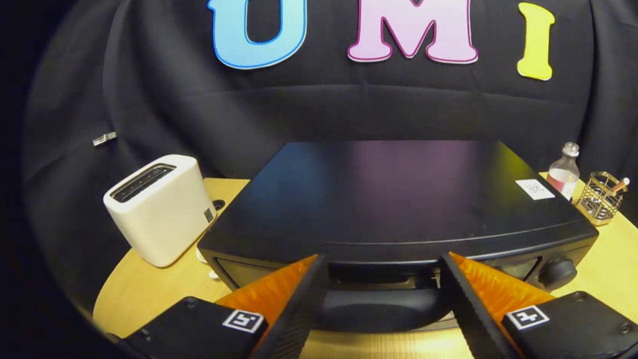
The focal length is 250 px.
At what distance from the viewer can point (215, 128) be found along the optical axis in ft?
2.326

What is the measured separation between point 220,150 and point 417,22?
70.8 cm

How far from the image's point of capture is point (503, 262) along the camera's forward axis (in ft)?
0.413

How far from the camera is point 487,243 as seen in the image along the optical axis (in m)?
0.135

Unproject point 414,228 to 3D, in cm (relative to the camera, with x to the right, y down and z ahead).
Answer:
(6.6, 4.1, 16.5)

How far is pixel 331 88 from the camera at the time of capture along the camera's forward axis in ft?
2.013

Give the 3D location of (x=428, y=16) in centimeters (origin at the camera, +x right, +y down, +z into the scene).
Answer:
(25.6, -49.3, 47.1)

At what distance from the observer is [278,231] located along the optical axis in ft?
0.602

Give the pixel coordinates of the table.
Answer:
[617, 273]

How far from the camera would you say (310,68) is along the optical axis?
0.593m

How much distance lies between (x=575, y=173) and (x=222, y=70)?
0.886 meters

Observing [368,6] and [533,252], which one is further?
[368,6]

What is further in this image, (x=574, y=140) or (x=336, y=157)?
(x=574, y=140)

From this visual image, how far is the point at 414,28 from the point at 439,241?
626mm

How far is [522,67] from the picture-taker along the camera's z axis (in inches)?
19.02

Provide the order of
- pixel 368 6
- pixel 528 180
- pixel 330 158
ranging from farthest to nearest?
pixel 368 6 > pixel 330 158 > pixel 528 180

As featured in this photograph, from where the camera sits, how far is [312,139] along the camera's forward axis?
693mm

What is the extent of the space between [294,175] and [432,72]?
531 mm
